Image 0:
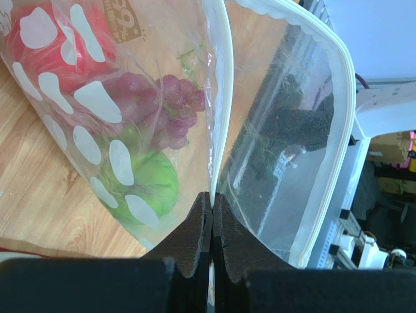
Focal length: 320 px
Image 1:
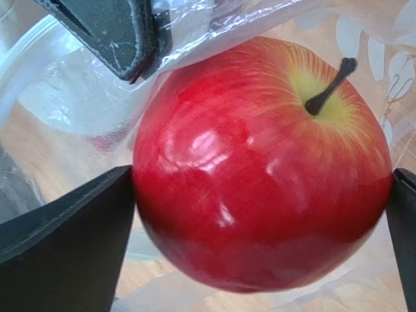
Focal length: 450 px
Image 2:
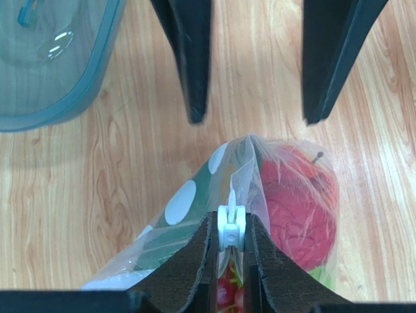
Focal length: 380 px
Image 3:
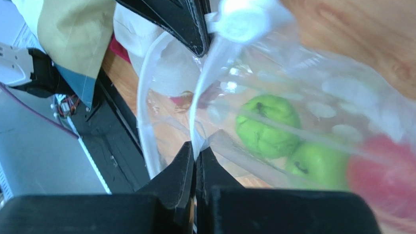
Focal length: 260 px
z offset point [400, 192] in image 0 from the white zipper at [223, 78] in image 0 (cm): 385.7
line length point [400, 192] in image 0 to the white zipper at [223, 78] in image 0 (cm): 461.1
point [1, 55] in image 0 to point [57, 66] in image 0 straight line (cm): 9.3
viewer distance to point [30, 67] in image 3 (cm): 46.2
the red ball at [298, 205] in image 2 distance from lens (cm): 21.9
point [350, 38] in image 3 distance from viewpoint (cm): 35.6
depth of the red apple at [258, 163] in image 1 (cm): 11.4
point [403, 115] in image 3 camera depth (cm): 32.2
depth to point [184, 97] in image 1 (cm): 12.7
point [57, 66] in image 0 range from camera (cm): 19.5
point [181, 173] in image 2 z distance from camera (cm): 37.6
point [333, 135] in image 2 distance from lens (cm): 36.8
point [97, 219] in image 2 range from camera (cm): 37.5
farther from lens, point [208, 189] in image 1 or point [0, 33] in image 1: point [0, 33] in image 1
